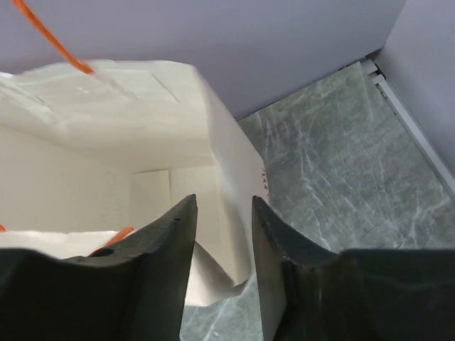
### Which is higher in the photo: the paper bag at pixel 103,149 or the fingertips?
the paper bag at pixel 103,149

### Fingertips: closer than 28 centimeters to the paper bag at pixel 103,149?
yes

